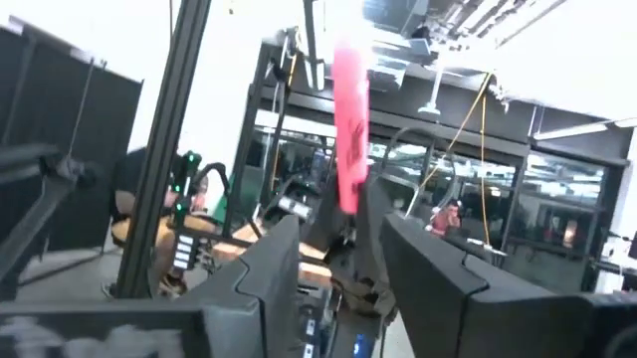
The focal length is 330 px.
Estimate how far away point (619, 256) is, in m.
3.531
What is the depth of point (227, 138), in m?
3.493
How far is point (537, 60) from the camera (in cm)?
328.3
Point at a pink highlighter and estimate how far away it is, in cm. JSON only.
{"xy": [348, 68], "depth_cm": 15.2}
